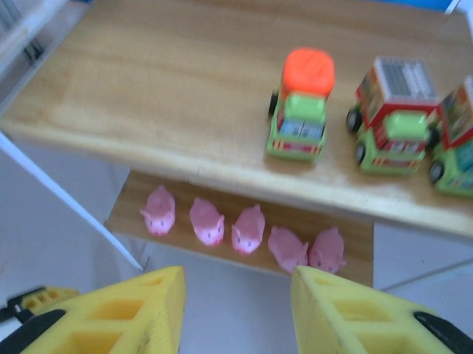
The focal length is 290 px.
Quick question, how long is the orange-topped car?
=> about 57 mm
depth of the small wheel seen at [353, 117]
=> about 164 mm
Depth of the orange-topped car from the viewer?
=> about 137 mm
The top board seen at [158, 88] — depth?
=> about 180 mm
